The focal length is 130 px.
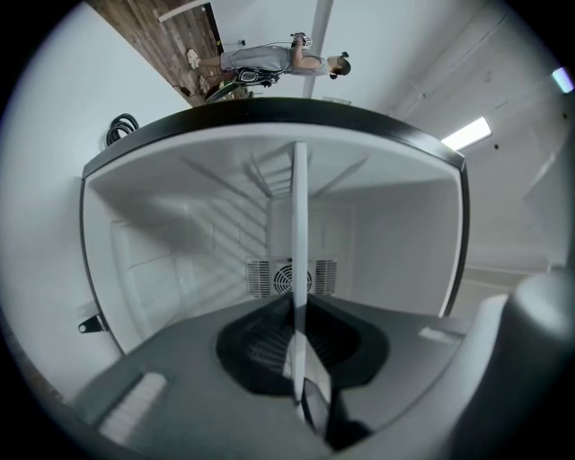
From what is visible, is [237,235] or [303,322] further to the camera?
[237,235]

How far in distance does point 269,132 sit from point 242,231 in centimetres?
22.6

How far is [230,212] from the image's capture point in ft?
0.875

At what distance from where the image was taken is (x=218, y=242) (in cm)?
27.1

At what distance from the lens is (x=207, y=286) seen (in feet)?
0.907

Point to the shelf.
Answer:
[297, 243]

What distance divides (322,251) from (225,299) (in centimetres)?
25.4

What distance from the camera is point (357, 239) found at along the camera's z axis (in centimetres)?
27.4

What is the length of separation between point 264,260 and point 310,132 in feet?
0.822

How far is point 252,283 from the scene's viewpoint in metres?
0.283

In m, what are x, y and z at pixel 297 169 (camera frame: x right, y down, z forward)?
(0.004, -0.041, 0.090)

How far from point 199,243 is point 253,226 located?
0.134 m

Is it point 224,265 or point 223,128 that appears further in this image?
point 224,265

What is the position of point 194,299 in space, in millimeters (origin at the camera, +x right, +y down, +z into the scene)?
(-242, 179, 273)

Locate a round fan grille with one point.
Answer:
(290, 278)

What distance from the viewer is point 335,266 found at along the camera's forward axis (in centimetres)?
28.8

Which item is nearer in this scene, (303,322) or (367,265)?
(303,322)

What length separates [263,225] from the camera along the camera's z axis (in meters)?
0.274

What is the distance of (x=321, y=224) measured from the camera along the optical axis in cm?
27.7
